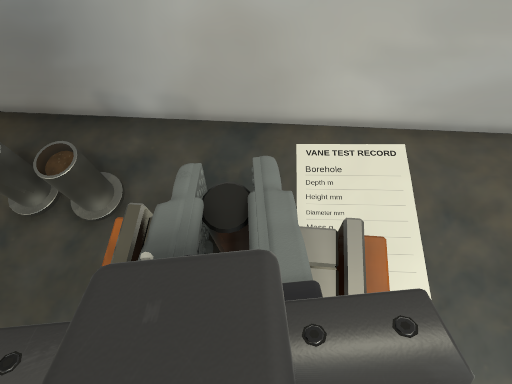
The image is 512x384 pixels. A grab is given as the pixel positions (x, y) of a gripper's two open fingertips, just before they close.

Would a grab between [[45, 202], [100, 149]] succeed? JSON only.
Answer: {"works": true}

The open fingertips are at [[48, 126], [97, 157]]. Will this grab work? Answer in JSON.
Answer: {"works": false, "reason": "slips"}

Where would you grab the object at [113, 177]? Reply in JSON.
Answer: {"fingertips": [[49, 196], [96, 154]]}

